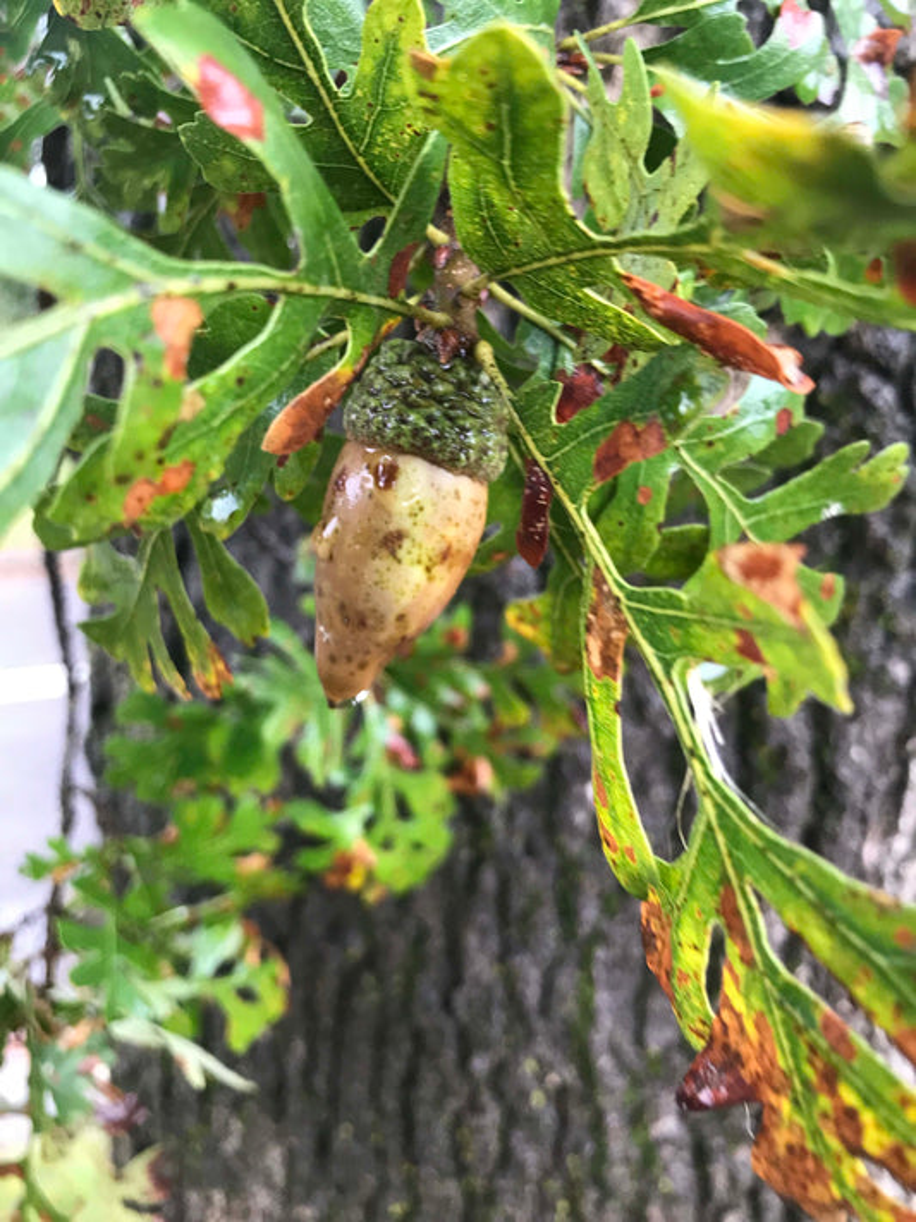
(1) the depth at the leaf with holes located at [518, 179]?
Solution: 12.0 centimetres
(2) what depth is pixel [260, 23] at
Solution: 13.1 centimetres
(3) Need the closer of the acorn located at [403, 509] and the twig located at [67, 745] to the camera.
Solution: The acorn
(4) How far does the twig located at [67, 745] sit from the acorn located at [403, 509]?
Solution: 15.1 centimetres
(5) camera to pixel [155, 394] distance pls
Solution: 11.1 centimetres
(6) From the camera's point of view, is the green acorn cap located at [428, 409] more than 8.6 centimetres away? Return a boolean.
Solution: True
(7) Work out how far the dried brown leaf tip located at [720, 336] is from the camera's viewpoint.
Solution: 12.4 centimetres
